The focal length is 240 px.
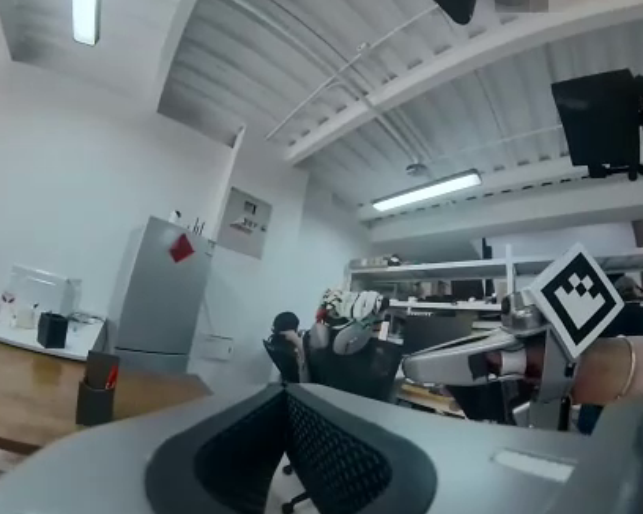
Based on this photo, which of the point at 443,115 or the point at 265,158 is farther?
the point at 265,158

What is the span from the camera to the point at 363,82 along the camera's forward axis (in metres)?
1.801

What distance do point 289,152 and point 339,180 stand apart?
0.896m

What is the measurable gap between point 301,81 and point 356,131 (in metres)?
0.786

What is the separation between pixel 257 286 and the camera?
2.281 metres

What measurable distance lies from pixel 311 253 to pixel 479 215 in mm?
2379

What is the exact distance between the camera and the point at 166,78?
147.5 centimetres

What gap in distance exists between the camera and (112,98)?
148.7cm

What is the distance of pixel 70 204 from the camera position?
1.238 m

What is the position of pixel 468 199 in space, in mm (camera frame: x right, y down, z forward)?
(2124, -830, 3196)

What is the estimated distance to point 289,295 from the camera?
264.4 centimetres

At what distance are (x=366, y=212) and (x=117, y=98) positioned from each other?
3.614 metres

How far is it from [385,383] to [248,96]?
2578 millimetres

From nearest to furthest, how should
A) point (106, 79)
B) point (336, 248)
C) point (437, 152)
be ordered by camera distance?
point (106, 79)
point (437, 152)
point (336, 248)

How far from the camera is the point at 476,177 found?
6.650ft

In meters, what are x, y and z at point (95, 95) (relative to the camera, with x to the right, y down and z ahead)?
(-1.994, -1.557, 1.360)

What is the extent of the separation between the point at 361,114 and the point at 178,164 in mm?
1745

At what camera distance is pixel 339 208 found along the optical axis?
3597 mm

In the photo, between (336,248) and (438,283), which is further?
(336,248)

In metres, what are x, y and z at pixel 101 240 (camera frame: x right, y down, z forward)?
(-1.734, -0.159, 1.419)

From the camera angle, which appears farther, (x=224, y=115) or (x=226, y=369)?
(x=224, y=115)

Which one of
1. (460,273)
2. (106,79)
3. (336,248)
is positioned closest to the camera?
(106,79)

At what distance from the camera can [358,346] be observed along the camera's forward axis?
1.002 m
